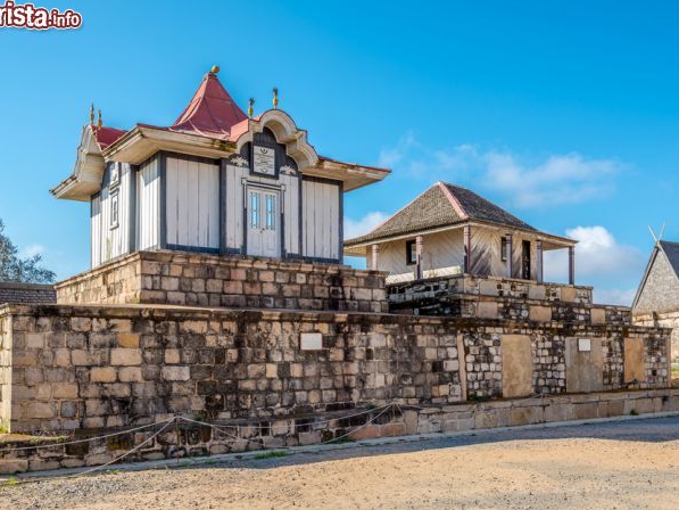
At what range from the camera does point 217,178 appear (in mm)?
14046

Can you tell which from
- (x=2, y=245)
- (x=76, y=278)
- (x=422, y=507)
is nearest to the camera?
(x=422, y=507)

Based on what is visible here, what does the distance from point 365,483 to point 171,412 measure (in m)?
3.61

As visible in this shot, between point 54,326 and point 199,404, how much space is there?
2571mm

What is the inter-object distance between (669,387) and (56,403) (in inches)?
691

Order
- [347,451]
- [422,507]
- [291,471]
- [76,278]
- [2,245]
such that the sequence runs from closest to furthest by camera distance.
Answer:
[422,507], [291,471], [347,451], [76,278], [2,245]

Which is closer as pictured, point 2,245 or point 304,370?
point 304,370

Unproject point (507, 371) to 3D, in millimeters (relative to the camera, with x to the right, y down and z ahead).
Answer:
(3794, 2630, 16890)

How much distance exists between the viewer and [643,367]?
2113 centimetres

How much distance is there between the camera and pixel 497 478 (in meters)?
9.57

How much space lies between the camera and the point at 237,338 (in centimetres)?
1210

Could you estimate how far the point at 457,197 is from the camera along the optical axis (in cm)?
2241

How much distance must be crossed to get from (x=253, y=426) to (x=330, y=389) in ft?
6.09

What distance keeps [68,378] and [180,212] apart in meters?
4.08

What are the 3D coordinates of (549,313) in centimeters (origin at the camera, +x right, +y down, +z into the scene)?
(548, 153, 1957)

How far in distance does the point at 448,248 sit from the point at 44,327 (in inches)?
536

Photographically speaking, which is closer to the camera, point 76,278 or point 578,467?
point 578,467

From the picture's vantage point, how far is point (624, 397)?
60.5 ft

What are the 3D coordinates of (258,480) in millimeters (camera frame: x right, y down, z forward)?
(-1009, 2820, 9264)

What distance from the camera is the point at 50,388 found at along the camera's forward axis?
1034 cm

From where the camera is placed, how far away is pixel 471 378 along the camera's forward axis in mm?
15928

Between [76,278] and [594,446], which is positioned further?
[76,278]

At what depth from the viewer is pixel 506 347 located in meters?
17.0
